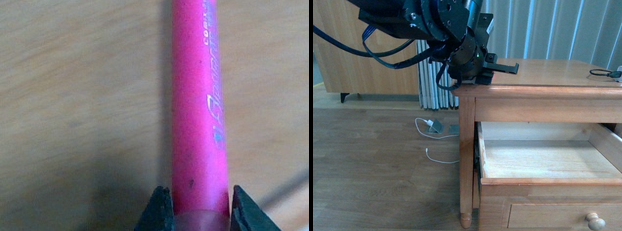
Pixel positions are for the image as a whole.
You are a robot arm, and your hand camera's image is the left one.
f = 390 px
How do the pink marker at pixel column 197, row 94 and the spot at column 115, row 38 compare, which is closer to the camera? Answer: The pink marker at pixel column 197, row 94
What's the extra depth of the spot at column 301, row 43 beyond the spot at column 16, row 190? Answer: 3.7 centimetres
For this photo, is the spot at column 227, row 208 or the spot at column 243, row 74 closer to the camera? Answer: The spot at column 227, row 208
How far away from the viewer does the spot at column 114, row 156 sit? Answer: 13.2 centimetres
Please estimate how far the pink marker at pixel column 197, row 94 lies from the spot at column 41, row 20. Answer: 9.2 centimetres
